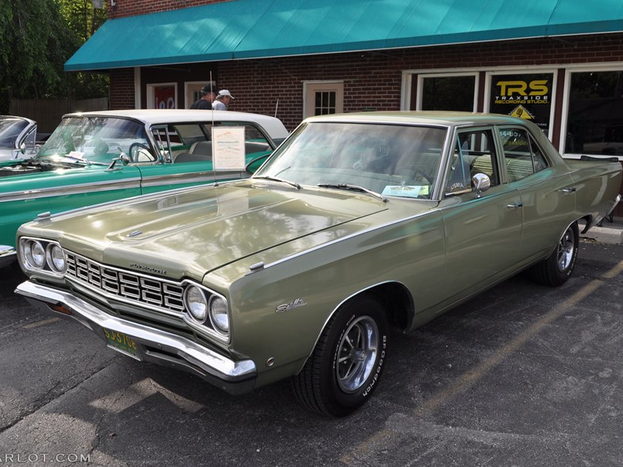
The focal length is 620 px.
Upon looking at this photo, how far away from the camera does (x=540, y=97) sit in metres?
9.84

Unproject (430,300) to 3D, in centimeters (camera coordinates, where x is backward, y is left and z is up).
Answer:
(-393, -76, -43)

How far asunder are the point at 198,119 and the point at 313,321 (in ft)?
15.0

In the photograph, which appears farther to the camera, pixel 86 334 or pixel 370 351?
pixel 86 334

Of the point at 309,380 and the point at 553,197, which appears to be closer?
the point at 309,380

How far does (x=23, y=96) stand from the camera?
60.8ft

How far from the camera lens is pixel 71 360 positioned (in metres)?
4.42

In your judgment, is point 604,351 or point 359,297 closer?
point 359,297

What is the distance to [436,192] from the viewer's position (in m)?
4.06

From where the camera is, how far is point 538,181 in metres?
5.17

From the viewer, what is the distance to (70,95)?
1995cm

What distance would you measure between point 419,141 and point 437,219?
71cm

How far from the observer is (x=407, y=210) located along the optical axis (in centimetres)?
386

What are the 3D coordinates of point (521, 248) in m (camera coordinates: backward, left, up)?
(-4.90, -1.68, -0.12)

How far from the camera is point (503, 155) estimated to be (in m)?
4.92

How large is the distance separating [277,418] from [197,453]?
0.53m

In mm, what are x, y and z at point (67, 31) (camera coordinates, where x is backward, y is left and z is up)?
(-18423, 7158, 5941)

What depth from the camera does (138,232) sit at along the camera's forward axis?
140 inches

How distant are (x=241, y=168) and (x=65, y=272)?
2426 mm

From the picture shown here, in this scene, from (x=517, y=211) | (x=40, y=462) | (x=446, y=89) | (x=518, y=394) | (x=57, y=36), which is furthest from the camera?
(x=57, y=36)

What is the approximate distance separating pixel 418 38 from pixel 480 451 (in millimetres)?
7445

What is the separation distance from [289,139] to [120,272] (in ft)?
7.05

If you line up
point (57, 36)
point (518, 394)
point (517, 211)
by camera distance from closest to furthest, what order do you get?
point (518, 394) < point (517, 211) < point (57, 36)
